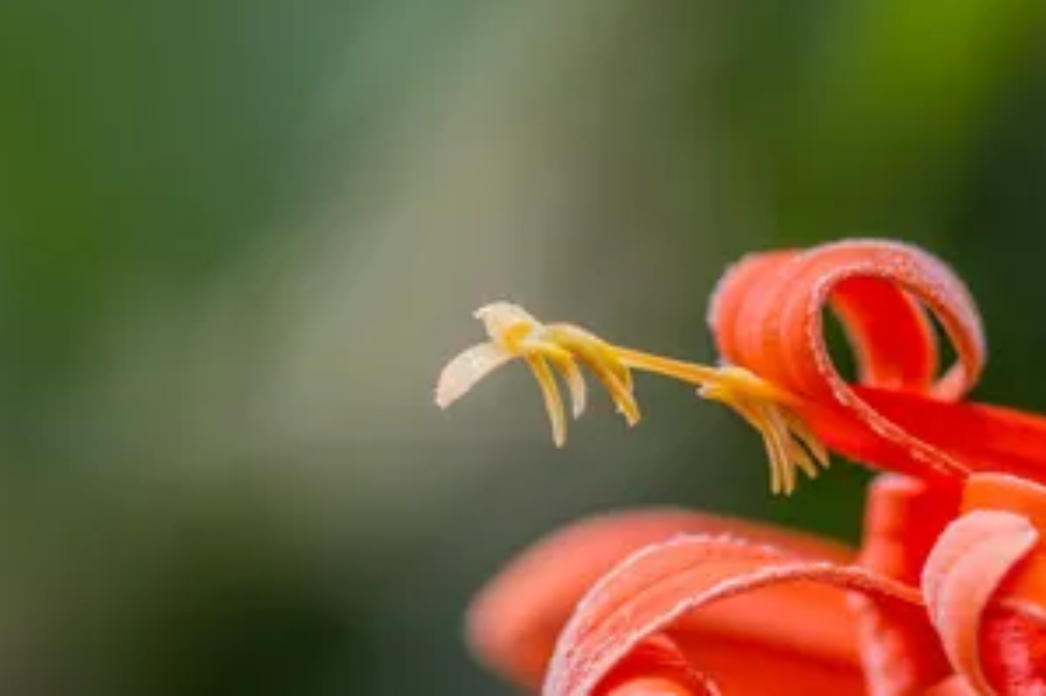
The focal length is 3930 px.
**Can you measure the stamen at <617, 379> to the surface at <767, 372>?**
Between the stamen at <617, 379> and the surface at <767, 372>, the distance is 6 mm.

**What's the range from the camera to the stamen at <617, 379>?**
The distance between the lens and the stamen at <617, 379> is 135 mm.

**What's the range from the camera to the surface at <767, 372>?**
As far as I can tell, the surface at <767, 372> is 132 mm from the camera.

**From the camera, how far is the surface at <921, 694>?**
The surface at <921, 694> sits 128 mm from the camera.

